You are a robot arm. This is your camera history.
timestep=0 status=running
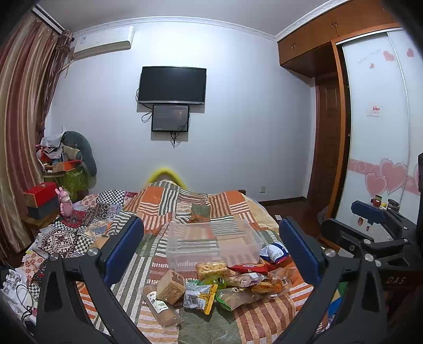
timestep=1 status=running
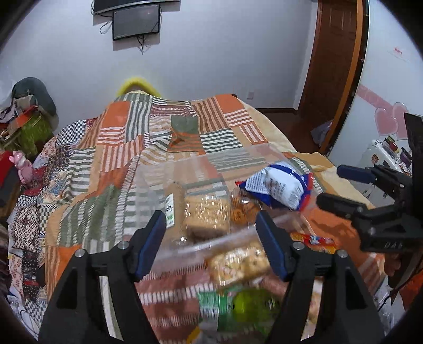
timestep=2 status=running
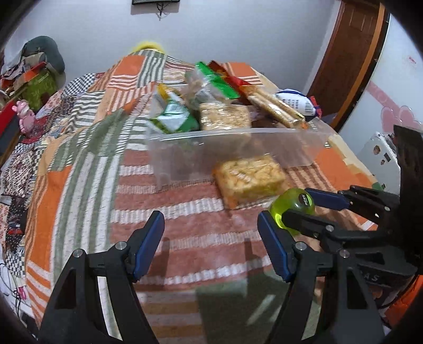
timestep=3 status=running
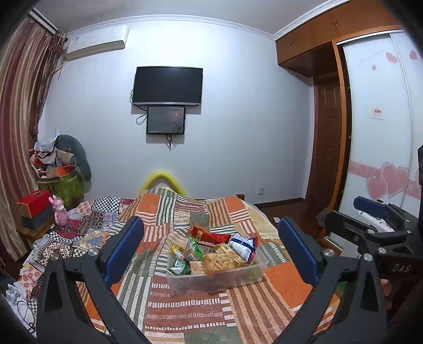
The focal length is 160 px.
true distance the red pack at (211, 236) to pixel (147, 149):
4.7 ft.
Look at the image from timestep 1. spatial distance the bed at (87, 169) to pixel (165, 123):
1.0 ft.
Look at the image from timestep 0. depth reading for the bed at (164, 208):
2.8 ft.
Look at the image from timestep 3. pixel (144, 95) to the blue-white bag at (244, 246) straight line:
5.3 ft.
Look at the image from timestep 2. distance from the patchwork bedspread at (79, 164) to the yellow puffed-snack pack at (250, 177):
0.8 ft.
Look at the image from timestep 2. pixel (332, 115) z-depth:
4.5 ft.
